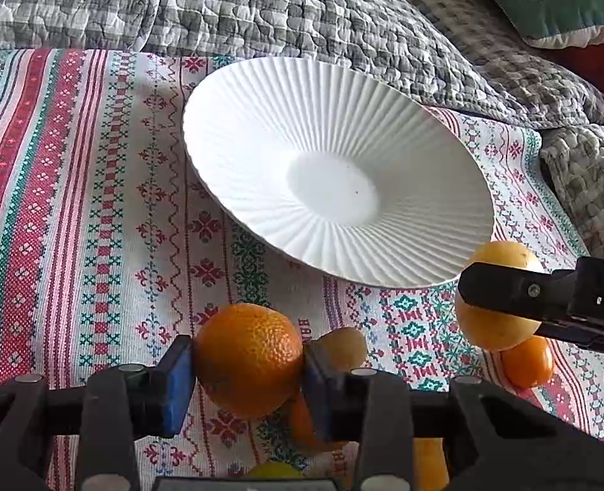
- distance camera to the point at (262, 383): 13cm
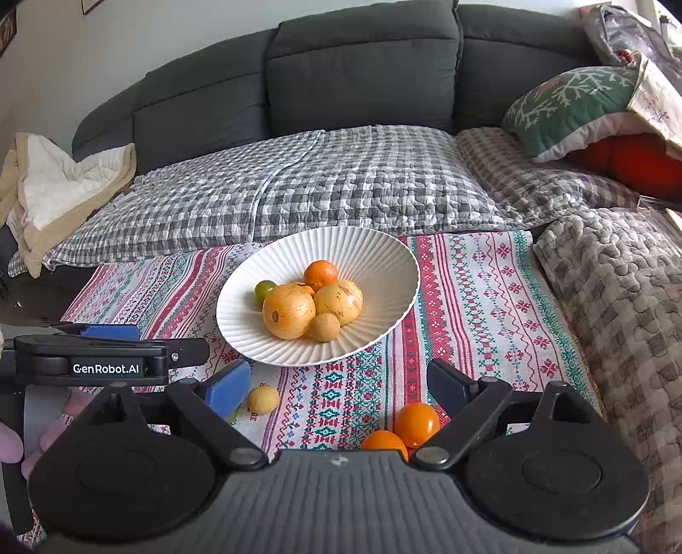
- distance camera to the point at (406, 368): 26cm
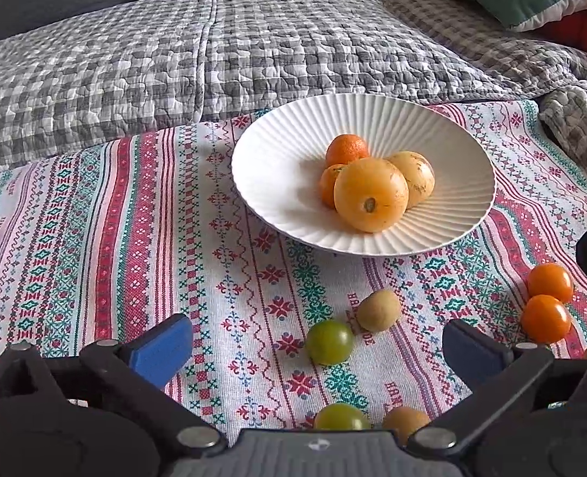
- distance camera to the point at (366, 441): 6cm
